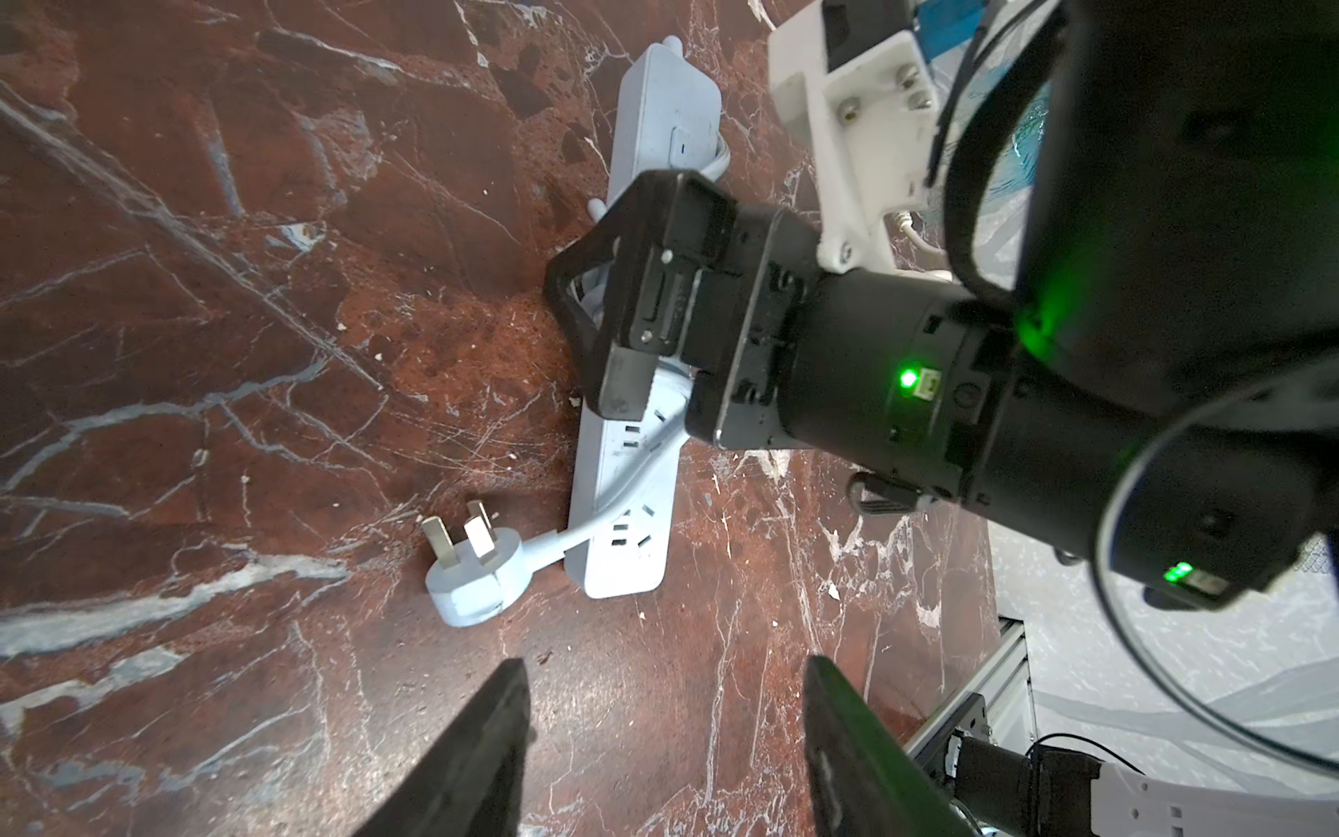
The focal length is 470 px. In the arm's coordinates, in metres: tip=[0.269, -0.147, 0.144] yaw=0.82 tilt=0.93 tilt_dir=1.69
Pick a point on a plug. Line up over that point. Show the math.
Plug: at (475, 574)
Spot straight below the gripper: (475, 604)
Gap right in the picture ≈ 0.000 m
Gap up in the picture ≈ 0.011 m
Picture right, in the arm's axes = (cos(yaw), sin(yaw)) = (cos(0.82), sin(0.82)) = (0.682, 0.731)
Picture up, in the arm's axes = (-sin(yaw), cos(yaw)) = (-0.731, 0.682)
Move = gap right · picture right + gap up · picture up = 0.000 · (0.682, 0.731) + 0.011 · (-0.731, 0.682) = (-0.008, 0.008) m
Target = tip + move = (0.269, -0.147) + (-0.008, 0.008) = (0.261, -0.139) m
Length of the move = √((-0.008)² + 0.008²) = 0.011 m
Lined up to begin with (within 0.02 m)? 0.011 < 0.02, so yes
